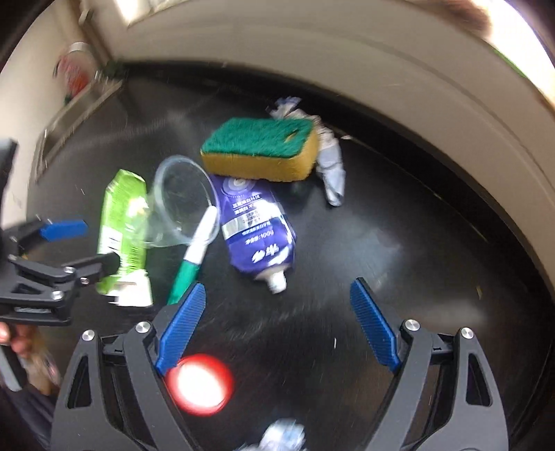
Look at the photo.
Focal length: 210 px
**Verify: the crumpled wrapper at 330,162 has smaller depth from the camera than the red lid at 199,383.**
Nope

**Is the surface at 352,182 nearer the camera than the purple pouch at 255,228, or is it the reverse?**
The purple pouch at 255,228

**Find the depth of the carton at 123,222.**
15.3 centimetres

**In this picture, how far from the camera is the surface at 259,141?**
16.8 centimetres

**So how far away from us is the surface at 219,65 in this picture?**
24.8 centimetres

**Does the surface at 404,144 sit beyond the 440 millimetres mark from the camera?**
Nope

